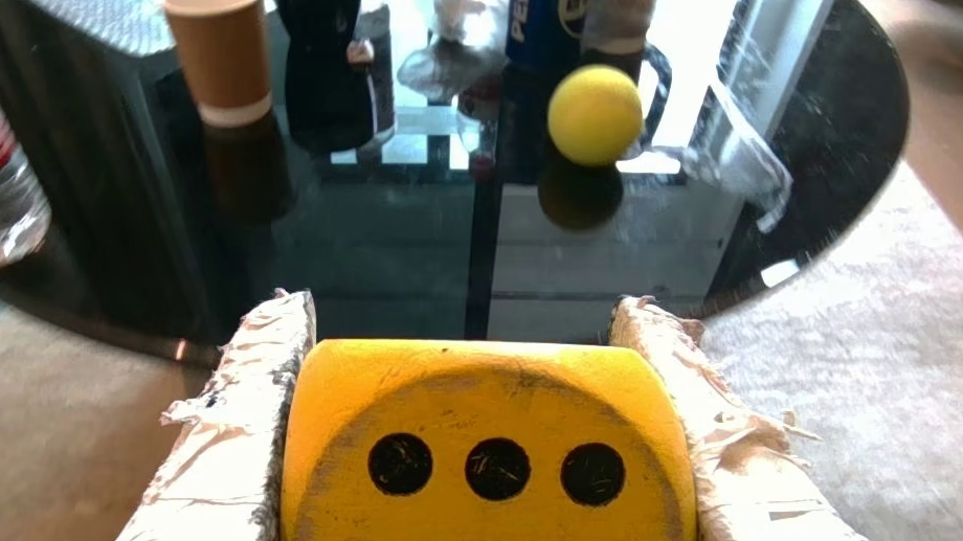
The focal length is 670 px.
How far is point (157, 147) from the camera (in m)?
0.52
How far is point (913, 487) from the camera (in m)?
0.81
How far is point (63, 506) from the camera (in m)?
0.81
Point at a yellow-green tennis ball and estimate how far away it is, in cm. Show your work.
Pixel: (594, 105)
Edges: (561, 81), (626, 146)
Size in the image = √((626 − 561)² + (146 − 81)²) = 92 px
Actual size ≈ 6.4 cm
Distance = focal length × actual size / size in the image = 670 × 6.4 / 92 = 46.6 cm
